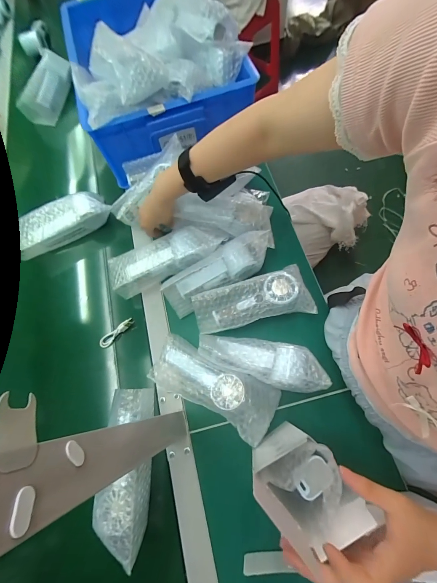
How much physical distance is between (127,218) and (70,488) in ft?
1.651

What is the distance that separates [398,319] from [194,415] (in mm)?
358

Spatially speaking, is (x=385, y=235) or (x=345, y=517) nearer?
(x=345, y=517)

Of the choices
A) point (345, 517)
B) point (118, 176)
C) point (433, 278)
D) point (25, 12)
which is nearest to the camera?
point (433, 278)

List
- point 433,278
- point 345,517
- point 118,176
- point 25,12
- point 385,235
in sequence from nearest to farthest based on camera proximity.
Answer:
point 433,278 → point 345,517 → point 118,176 → point 25,12 → point 385,235

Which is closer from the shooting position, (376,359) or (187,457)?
(376,359)

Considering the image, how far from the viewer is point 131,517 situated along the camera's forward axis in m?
0.361

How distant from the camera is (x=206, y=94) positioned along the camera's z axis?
0.501m

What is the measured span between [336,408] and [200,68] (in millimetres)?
652

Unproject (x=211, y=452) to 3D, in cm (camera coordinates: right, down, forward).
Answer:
(-1.1, 26.5, 44.5)

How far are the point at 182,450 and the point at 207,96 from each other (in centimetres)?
62.4

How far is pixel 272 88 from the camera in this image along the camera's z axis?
1.702 metres

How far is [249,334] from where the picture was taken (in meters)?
0.482

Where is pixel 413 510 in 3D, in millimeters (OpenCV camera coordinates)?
(173, 194, 240)

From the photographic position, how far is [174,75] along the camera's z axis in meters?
0.480

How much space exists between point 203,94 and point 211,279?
1.123ft

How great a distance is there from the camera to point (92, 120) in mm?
479

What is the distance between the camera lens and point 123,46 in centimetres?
45.6

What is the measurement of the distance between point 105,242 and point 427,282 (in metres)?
0.645

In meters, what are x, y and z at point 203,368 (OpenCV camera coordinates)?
(-0.023, 0.120, 0.422)

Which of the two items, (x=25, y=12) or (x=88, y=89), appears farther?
(x=25, y=12)

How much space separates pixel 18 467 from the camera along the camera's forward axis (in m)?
0.125

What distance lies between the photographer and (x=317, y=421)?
1.433 ft
